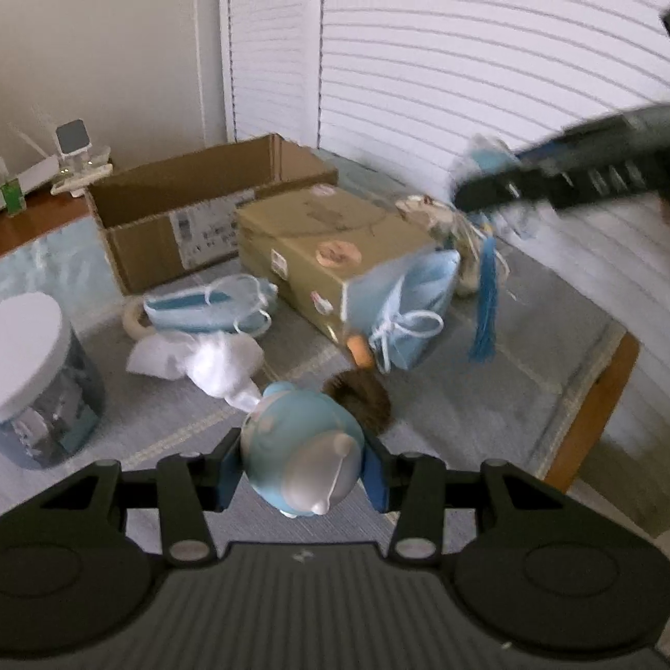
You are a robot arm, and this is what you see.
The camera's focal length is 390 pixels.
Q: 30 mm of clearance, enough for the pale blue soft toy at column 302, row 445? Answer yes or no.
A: No
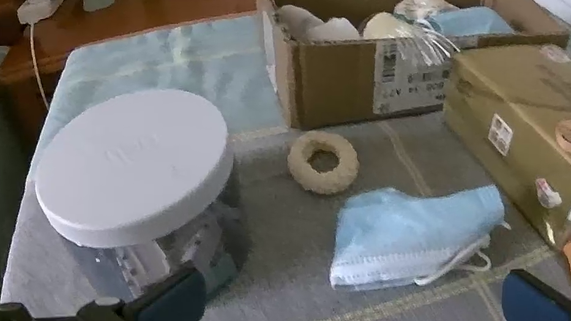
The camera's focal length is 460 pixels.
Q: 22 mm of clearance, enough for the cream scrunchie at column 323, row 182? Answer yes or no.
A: No
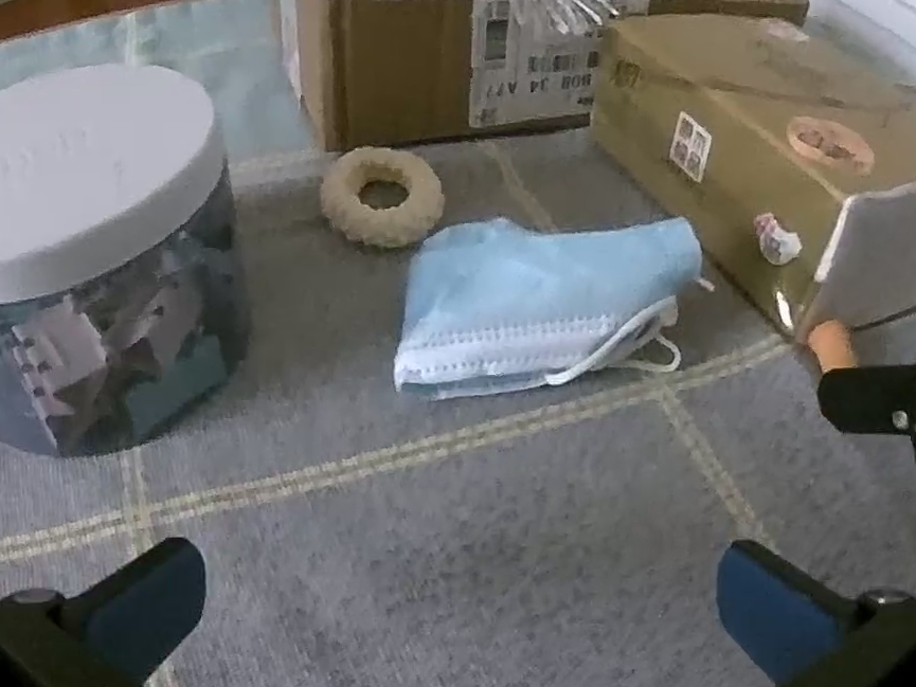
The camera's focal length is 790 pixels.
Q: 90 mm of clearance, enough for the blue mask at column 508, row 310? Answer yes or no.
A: Yes
